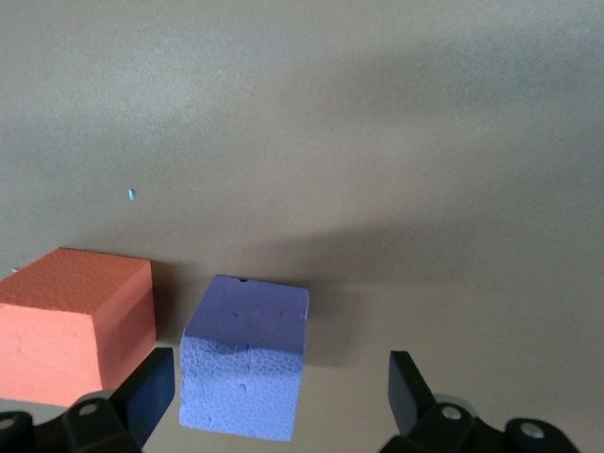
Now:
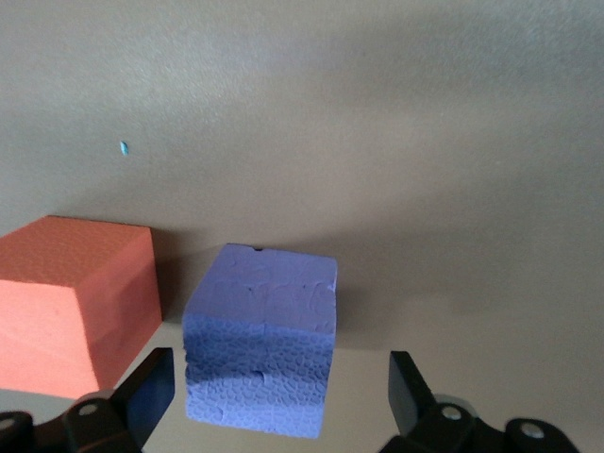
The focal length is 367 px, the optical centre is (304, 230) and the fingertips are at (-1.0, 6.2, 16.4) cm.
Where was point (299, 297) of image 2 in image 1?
[276, 323]
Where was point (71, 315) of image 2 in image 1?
[86, 337]
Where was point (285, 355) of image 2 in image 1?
[264, 370]
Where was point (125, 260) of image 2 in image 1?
[130, 290]
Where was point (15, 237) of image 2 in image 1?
[35, 268]
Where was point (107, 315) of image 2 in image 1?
[115, 336]
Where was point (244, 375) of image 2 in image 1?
[230, 387]
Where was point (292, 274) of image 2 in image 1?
[271, 303]
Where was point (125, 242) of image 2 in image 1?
[129, 273]
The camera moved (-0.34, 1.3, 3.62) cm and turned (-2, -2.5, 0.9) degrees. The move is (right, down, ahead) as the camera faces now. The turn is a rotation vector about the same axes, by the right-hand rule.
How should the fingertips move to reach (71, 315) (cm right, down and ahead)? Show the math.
Match in image 1: (86, 337)
Lens distortion: small
Without the rotation = (86, 337) rotated by (2, 2.5, -0.9) degrees = (111, 324)
Disparity in x = 111 - 71 = 40 px
Pixels from centre = 111 - 304 = -193 px
Depth = (focal length · move right - pixels from centre · move ahead) / disparity = (367 · (-0.34) - (-193) · 3.62) / 40 = (-124.78 - (-698.66)) / 40 = 573.88 / 40 = 14.3 cm
Right of the camera = (x - centre x) · depth / focal length = (71 - 304) · 14.3 / 367 = -9.1 cm
Down from the camera = (y - centre y) · depth / focal length = (315 - 230) · 14.3 / 367 = 3.3 cm
From the fingertips = (right, down, depth) - fingertips = (-9.1, 3.3, 14.3) - (-1.0, 6.2, 16.4) = (-8.1, -2.9, -2.1) cm
Is that point where the fingertips would close? no
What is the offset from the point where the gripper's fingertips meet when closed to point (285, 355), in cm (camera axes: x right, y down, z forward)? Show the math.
Match in image 1: (264, 370)
Lens distortion: small
Without the rotation = (264, 370) rotated by (2, 2.5, -0.9) degrees = (283, 356)
Disparity in x = 283 - 285 = -2 px, too small to triangulate
Estimated depth ≈ 14.1 cm
Right of the camera = (x - centre x) · depth / focal length = (285 - 304) · 14.1 / 367 = -0.7 cm
Down from the camera = (y - centre y) · depth / focal length = (355 - 230) · 14.1 / 367 = 4.8 cm
From the fingertips = (right, down, depth) - fingertips = (-0.7, 4.8, 14.1) - (-1.0, 6.2, 16.4) = (0.3, -1.4, -2.3) cm
Is that point where the fingertips would close? maybe
